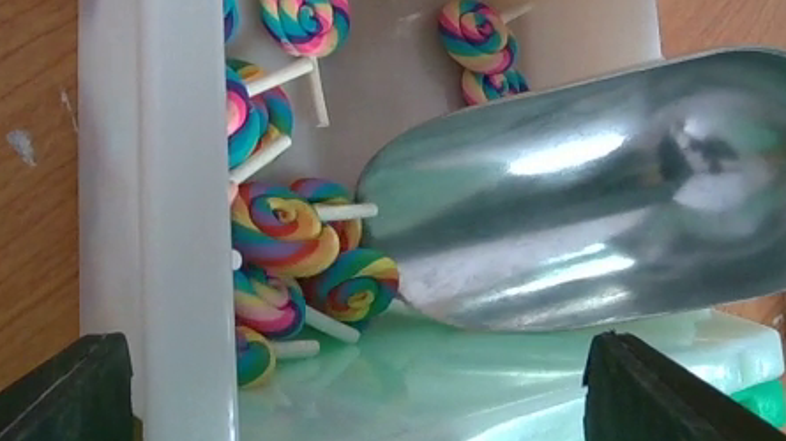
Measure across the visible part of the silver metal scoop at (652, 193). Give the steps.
True span ~ 5.5 cm
Opposite edges: (627, 73), (677, 312)
Span in the image = sqrt((677 - 627)**2 + (312 - 73)**2) = 244 px
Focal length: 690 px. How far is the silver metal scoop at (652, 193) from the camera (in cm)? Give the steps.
Depth = focal length * true span / span in the image = 690 * 5.5 / 244 = 15.6 cm
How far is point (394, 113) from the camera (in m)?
0.196
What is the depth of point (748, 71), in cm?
14.9
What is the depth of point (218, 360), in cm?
8.2
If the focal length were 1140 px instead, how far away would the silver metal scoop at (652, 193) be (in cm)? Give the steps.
Depth = focal length * true span / span in the image = 1140 * 5.5 / 244 = 25.7 cm
